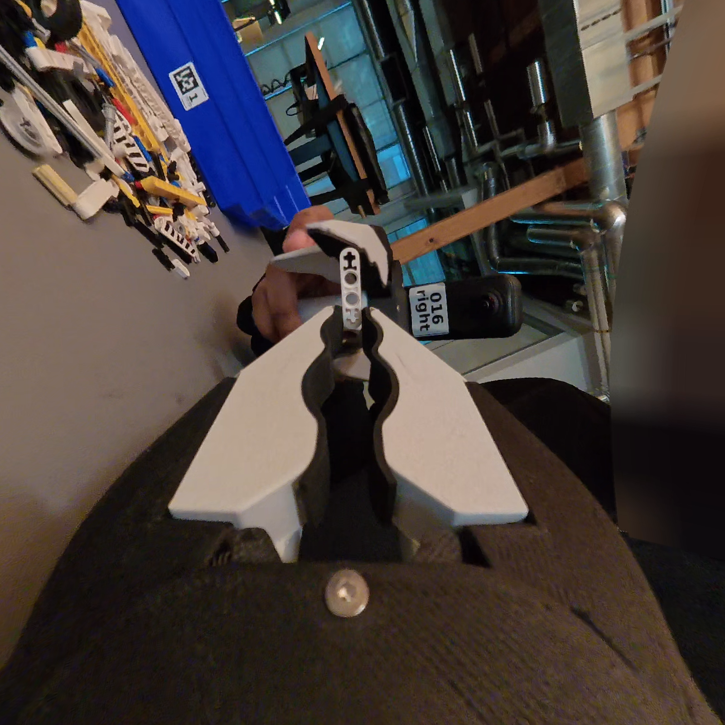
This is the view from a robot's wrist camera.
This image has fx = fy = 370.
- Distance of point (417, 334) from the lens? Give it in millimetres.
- Roughly 286 mm.
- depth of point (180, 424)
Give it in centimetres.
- Depth: 8.1 cm.
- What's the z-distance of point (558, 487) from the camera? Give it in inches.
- The depth is 2.8 in.
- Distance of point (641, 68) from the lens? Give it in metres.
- Its depth is about 2.554 m.
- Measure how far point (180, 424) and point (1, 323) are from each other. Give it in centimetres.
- roughly 8.1 cm
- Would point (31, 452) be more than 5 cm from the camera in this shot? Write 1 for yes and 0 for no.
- 1
